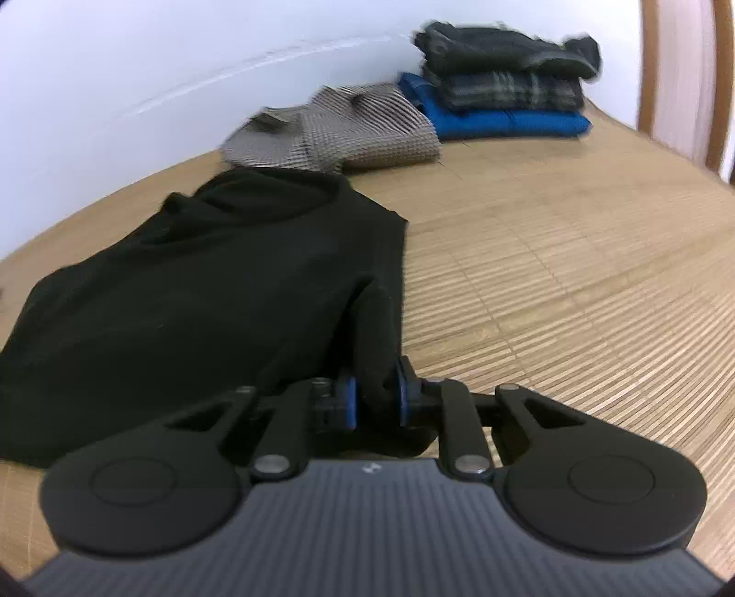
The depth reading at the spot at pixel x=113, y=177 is 46.7 centimeters.
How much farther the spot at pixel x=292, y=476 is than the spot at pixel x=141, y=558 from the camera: 2.3 centimeters.
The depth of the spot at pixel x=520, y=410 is 7.9 centimeters.
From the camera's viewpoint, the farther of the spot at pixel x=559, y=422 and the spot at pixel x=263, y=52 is the spot at pixel x=263, y=52.
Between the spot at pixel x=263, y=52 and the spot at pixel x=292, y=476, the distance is 62.6 centimeters.
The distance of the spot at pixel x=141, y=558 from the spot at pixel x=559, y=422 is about 9.3 centimeters.
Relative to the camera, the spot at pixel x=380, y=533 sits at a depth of 4.4 centimeters.
